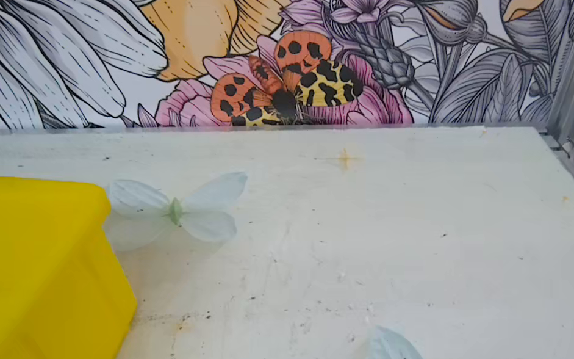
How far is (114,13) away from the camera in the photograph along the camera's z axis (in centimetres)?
42.5

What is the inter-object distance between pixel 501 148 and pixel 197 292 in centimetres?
29.5

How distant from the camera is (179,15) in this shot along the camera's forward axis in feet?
1.379

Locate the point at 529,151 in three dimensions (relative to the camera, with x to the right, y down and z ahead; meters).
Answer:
(0.233, -0.027, 0.363)

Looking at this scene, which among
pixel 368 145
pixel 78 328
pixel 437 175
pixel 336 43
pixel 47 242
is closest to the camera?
pixel 78 328

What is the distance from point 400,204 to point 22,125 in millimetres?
392

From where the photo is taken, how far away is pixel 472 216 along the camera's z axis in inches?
11.72

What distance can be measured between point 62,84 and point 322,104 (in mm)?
246

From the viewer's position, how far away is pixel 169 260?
0.294 meters

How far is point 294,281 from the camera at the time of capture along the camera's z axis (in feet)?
0.873

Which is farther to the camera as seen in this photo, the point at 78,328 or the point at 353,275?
the point at 353,275

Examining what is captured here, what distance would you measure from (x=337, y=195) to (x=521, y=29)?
255 millimetres

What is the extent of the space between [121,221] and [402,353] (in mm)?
225

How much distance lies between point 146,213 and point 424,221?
8.26 inches

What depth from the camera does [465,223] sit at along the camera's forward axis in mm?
293

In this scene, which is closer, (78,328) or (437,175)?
(78,328)

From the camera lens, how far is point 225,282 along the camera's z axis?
0.891ft

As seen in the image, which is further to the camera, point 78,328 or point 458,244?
point 458,244

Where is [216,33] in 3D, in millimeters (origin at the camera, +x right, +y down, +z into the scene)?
(-58, -121, 426)

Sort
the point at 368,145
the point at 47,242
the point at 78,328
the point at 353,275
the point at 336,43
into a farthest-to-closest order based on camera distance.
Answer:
the point at 336,43
the point at 368,145
the point at 353,275
the point at 47,242
the point at 78,328

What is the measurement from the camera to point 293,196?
338 mm

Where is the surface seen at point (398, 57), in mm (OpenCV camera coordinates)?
(116, -114, 423)

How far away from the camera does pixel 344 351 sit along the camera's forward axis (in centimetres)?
21.9
